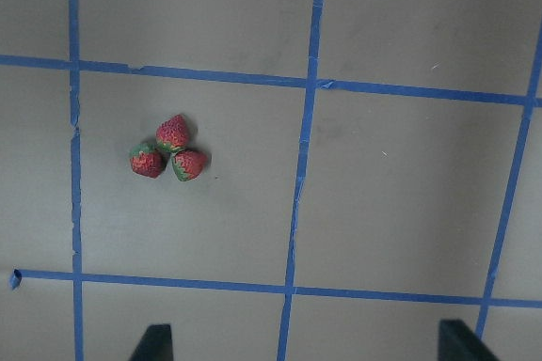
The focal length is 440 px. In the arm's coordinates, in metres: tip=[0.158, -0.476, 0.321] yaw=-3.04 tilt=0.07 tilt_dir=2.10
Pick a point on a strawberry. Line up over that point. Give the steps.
Strawberry: at (148, 162)
Going straight down, the gripper lands at: (274, 178)
Offset right in the image ≈ -0.129 m
Offset up in the image ≈ 0.025 m
Image right, in the arm's axes = (cos(yaw), sin(yaw)) = (cos(-3.04), sin(-3.04)) = (-0.995, -0.101)
Image up, in the arm's axes = (-sin(yaw), cos(yaw)) = (0.101, -0.995)
Move = offset right × image right + offset up × image up = -0.129 × (-0.995, -0.101) + 0.025 × (0.101, -0.995) = (0.131, -0.012) m
New position = tip + move = (0.158, -0.476) + (0.131, -0.012) = (0.289, -0.488) m
Distance to move = √(0.131² + (-0.012)²) = 0.132 m
Already lined up (within 0.02 m)? 0.132 ≥ 0.02, so no
